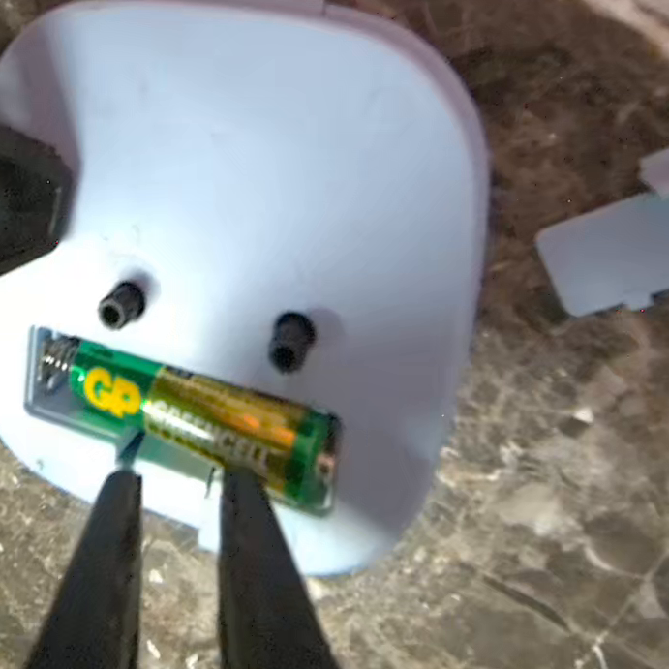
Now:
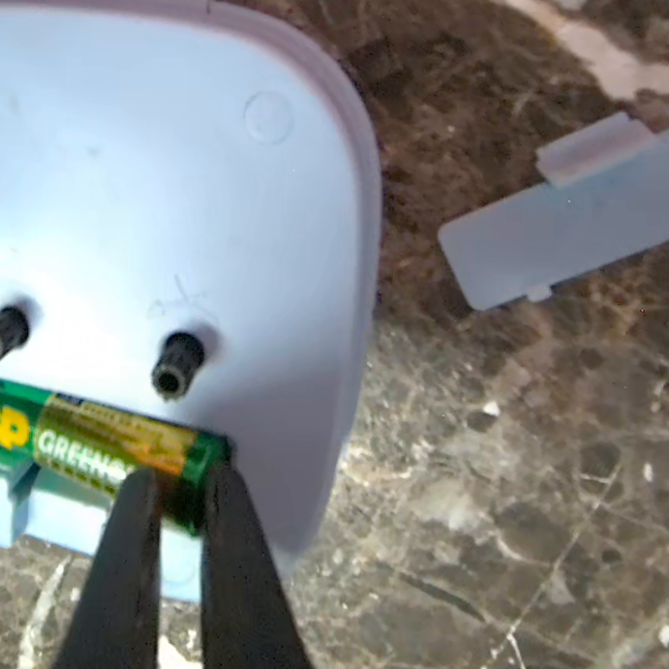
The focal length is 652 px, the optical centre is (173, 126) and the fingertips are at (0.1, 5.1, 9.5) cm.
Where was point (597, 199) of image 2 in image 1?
out of view
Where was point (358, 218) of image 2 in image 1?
[473, 210]
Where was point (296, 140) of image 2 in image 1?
[416, 134]
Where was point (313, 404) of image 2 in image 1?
[419, 392]
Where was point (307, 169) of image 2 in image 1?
[425, 162]
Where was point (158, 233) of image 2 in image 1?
[277, 215]
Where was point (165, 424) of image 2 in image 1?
[274, 400]
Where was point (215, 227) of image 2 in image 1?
[332, 213]
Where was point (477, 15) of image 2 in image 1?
[583, 27]
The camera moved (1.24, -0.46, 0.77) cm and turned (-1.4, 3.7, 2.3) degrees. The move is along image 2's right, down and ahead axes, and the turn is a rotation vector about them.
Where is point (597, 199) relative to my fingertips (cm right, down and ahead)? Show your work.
In image 1: out of view, so can't triangulate
Depth by eye ≈ 11.4 cm
Right of the camera = (x - centre x) * depth / focal length = (597 - 173) * 11.4 / 652 = 7.4 cm
Down from the camera = (y - centre y) * depth / focal length = (199 - 126) * 11.4 / 652 = 1.3 cm
From the fingertips = (right, down, depth) - fingertips = (7.4, 1.3, 11.4) - (0.1, 5.1, 9.5) = (7.3, -3.8, 1.9) cm
If I closed now, would that point be between the fingertips? no
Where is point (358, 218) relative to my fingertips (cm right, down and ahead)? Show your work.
In image 1: (473, 210)
Lens distortion: small
Corrected for the turn = (473, 210) rotated by (1.4, -3.7, -2.3) degrees = (425, 181)
Parallax in x = 425 - 358 = 67 px
Pixels from centre = 425 - 173 = 252 px
Depth = (focal length * move right - pixels from centre * move ahead) / parallax = (652 * 1.24 - 252 * 0.77) / 67 = (808.48 - 194.04) / 67 = 614.44 / 67 = 9.2 cm
Right of the camera = (x - centre x) * depth / focal length = (358 - 173) * 9.2 / 652 = 2.6 cm
Down from the camera = (y - centre y) * depth / focal length = (218 - 126) * 9.2 / 652 = 1.3 cm
From the fingertips = (right, down, depth) - fingertips = (2.6, 1.3, 9.2) - (0.1, 5.1, 9.5) = (2.5, -3.8, -0.3) cm
If I closed now, would that point be between the fingertips? no
